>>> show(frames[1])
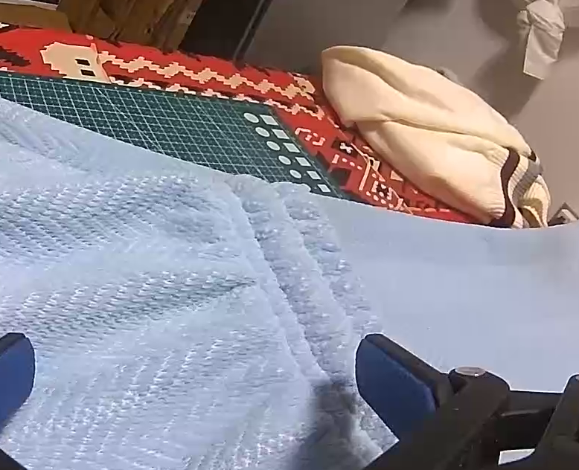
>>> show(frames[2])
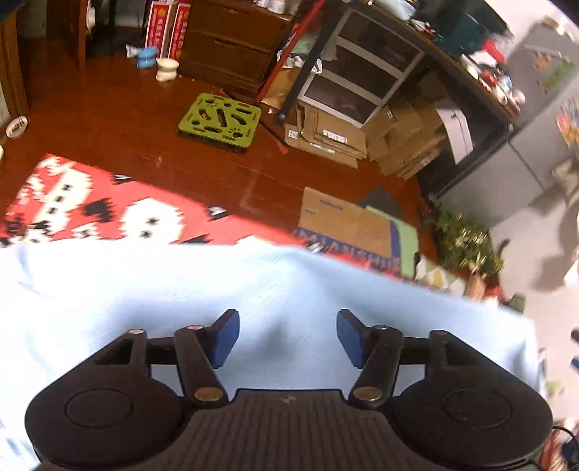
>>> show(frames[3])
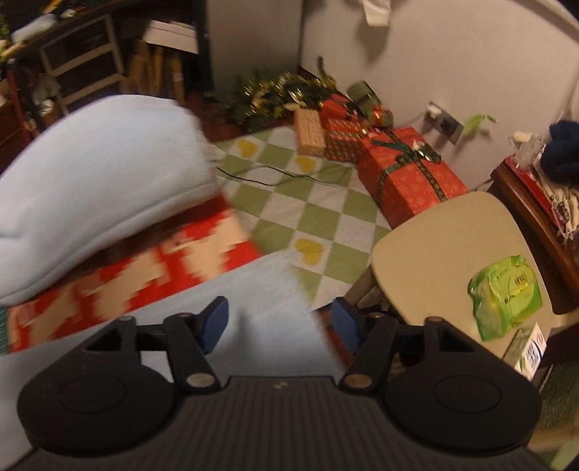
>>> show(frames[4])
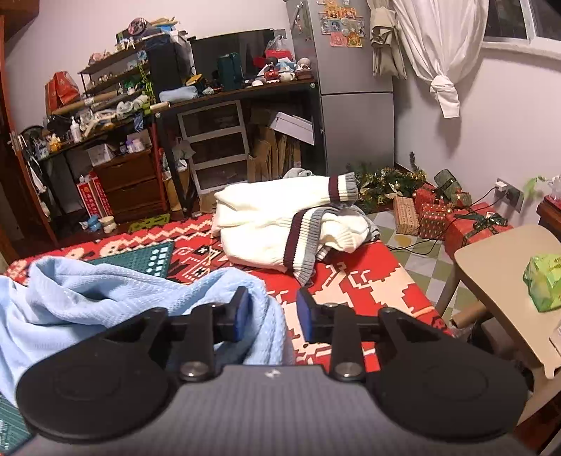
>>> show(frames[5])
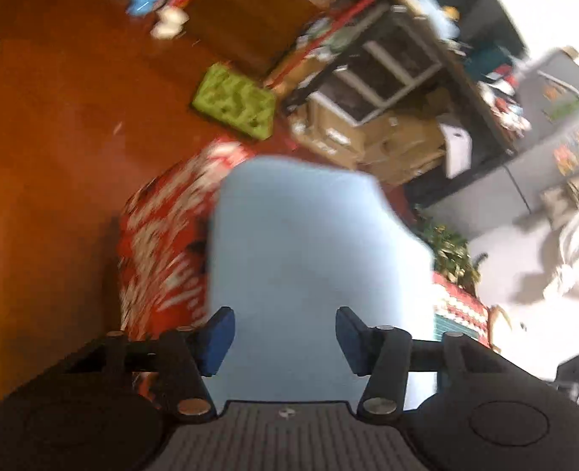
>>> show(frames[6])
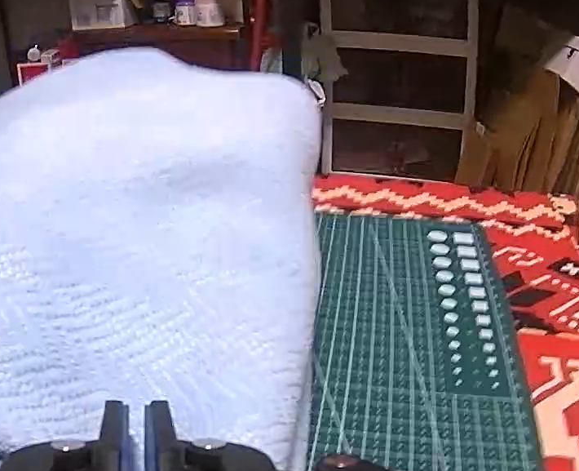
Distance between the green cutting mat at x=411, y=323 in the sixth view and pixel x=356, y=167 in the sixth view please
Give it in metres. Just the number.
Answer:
1.5
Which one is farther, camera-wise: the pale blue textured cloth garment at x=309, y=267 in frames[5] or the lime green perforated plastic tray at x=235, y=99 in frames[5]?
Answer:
lime green perforated plastic tray
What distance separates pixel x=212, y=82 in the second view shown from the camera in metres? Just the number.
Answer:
1.1
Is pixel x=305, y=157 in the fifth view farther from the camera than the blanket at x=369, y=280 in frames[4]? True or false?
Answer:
True
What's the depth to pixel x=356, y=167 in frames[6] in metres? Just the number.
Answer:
1.8
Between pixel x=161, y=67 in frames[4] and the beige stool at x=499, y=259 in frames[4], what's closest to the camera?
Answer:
beige stool at x=499, y=259 in frames[4]
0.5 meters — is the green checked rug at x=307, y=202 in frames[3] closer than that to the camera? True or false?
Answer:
False
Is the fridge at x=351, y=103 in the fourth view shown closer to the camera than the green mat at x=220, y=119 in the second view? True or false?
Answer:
False
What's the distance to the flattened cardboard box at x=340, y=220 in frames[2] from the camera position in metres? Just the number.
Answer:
1.0
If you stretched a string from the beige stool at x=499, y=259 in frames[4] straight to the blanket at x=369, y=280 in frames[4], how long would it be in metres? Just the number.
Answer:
0.4
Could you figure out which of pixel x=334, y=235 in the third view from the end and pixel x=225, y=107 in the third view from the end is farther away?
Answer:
pixel x=225, y=107 in the third view from the end
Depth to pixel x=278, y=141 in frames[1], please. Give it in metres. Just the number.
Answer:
0.4
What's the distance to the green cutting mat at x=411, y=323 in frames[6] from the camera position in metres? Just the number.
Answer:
0.3
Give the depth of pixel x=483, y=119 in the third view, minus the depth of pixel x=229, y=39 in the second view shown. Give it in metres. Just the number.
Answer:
-0.3
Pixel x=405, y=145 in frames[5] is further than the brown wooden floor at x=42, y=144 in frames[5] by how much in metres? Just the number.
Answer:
0.8
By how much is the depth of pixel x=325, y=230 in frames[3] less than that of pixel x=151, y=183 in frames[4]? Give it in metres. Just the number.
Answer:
0.8
